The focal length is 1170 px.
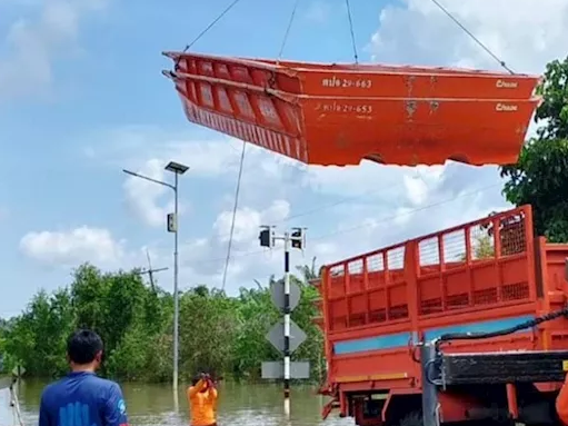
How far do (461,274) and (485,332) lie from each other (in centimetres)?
66

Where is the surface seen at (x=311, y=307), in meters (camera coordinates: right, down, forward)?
(1.00, 3.37, 41.81)

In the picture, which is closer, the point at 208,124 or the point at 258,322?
the point at 208,124

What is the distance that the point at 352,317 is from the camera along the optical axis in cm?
1203

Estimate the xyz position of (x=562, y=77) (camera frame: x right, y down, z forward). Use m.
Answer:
(4.37, -2.13, 18.11)

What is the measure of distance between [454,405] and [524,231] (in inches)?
65.6

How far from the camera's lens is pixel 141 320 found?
64.1 metres

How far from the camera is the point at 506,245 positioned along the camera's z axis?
9276 millimetres

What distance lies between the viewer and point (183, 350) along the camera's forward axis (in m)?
53.8

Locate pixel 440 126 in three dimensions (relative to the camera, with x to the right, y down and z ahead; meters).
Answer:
(1.46, -0.81, 10.84)

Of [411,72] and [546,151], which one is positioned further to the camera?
[546,151]

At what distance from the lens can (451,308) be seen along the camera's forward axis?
10.1 meters

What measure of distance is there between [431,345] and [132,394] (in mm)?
36812

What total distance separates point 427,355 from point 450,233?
6.22ft

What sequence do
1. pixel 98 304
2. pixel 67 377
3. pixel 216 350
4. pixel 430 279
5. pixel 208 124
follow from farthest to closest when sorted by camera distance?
pixel 98 304 > pixel 216 350 > pixel 208 124 > pixel 430 279 > pixel 67 377

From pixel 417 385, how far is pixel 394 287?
1119mm

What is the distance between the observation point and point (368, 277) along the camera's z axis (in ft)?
38.5

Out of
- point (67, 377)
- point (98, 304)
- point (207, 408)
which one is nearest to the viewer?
point (67, 377)

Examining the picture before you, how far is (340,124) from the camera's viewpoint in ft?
34.5

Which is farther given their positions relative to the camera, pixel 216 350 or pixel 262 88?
pixel 216 350

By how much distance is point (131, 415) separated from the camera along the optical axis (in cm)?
2955

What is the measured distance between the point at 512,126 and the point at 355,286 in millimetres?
2372

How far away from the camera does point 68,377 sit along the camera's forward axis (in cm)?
652
